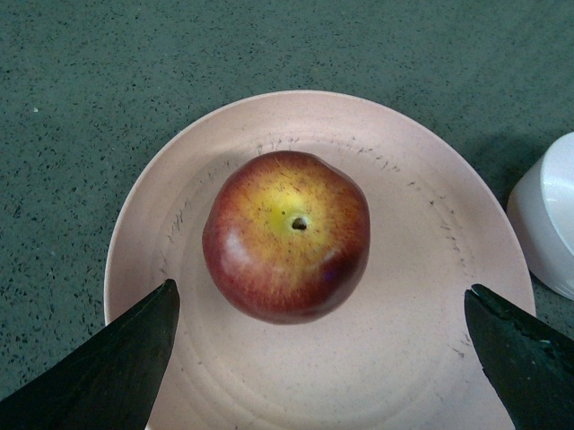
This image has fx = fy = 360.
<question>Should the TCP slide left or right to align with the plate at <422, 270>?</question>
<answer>right</answer>
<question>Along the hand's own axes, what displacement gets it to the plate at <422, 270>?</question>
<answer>7.3 cm to the right; 6.3 cm down; 9.2 cm forward</answer>
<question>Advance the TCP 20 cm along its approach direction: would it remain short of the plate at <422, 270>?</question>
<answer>No</answer>
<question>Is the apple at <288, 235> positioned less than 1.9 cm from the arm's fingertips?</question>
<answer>No</answer>
